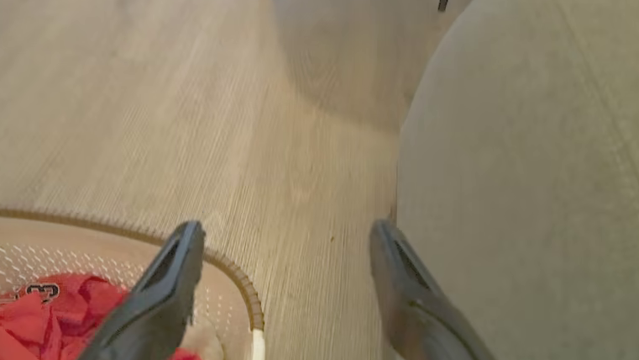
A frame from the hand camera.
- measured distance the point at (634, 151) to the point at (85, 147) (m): 0.587
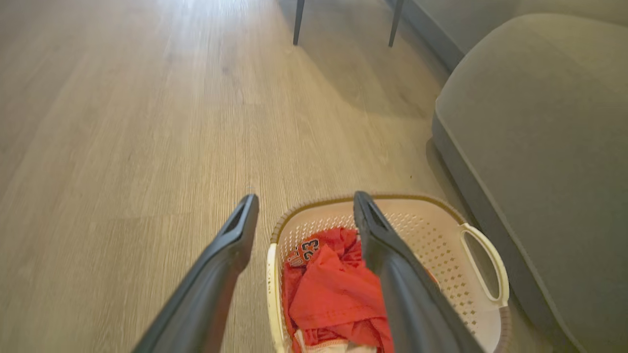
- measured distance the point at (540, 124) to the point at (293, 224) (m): 0.406
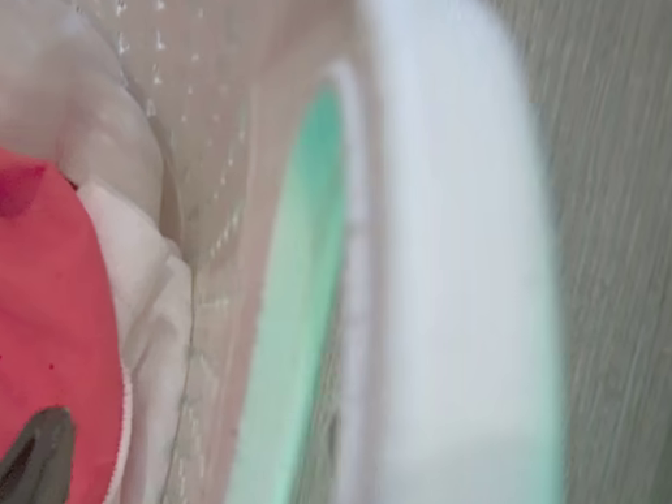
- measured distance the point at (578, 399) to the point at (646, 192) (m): 0.065
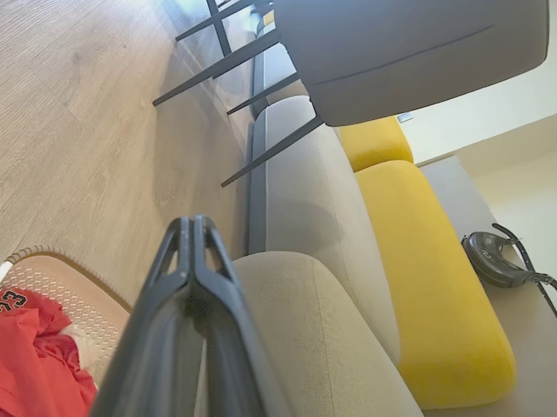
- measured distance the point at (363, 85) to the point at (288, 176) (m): 0.452
